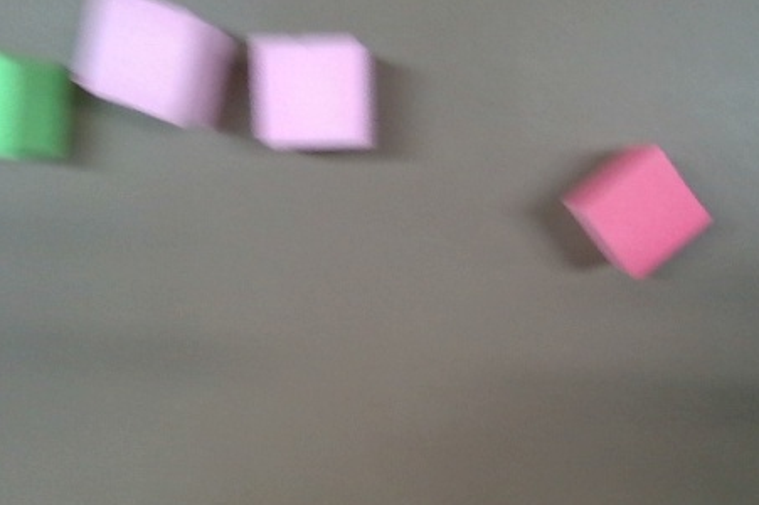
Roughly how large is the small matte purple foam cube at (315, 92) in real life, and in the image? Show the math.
Actual span ≈ 7.2 cm
Opposite edges: (251, 92), (374, 92)
Span in pixels = 374 − 251 = 123 px
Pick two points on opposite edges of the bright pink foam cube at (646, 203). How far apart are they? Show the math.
Actual span ≈ 6.3 cm
Opposite edges: (595, 243), (680, 177)
Span in pixels = √((680 − 595)² + (243 − 177)²) = 108 px
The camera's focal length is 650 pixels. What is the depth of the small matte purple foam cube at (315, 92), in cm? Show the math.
Depth = focal length × actual span / span in pixels = 650 × 7.2 / 123 = 38.0 cm
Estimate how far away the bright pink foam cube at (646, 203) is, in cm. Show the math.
Depth = focal length × actual span / span in pixels = 650 × 6.3 / 108 = 37.9 cm
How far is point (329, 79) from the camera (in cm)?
38.1
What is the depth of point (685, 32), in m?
0.433
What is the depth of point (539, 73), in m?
0.438
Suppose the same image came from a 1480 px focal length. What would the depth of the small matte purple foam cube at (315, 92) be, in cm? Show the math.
Depth = focal length × actual span / span in pixels = 1480 × 7.2 / 123 = 86.6 cm
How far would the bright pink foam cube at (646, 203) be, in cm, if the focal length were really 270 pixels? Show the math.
Depth = focal length × actual span / span in pixels = 270 × 6.3 / 108 = 15.8 cm
